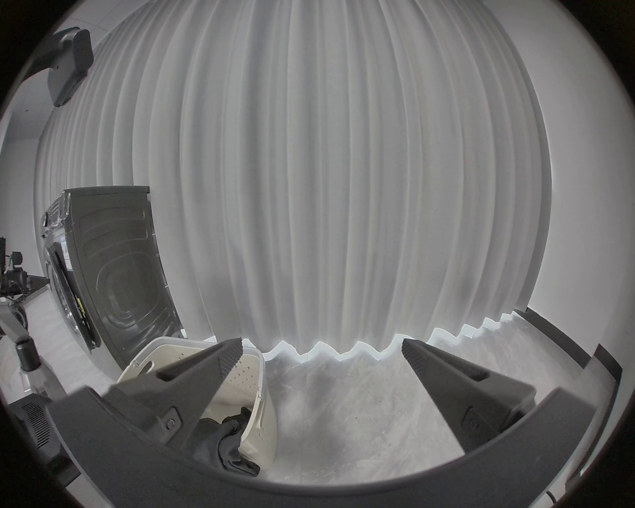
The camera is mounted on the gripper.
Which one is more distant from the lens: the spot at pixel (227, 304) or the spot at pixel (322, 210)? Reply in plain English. the spot at pixel (227, 304)
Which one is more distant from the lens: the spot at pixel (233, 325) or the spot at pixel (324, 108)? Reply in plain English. the spot at pixel (233, 325)
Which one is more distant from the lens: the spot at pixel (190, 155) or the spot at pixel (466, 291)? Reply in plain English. the spot at pixel (466, 291)
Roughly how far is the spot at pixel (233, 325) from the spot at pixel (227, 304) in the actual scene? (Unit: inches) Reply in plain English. approx 5.2in
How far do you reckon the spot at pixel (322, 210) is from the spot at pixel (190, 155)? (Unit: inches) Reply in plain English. ~22.1in
